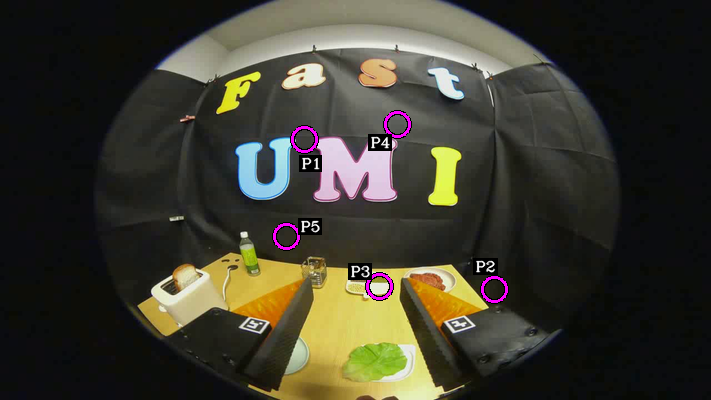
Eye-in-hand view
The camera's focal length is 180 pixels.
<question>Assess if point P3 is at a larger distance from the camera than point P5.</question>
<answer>no</answer>
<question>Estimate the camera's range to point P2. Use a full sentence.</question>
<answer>From the viewpoint of this photo, point P2 is 0.708 m away.</answer>
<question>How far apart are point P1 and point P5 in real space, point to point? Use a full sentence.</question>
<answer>Point P5 lies at a distance from point P1 of about 0.510 m.</answer>
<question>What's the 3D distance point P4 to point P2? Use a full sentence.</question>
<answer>Going straight from point P4 to point P2 covers 1.103 m.</answer>
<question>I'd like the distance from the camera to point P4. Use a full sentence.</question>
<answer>The estimated depth of point P4 from the camera is 0.714 m.</answer>
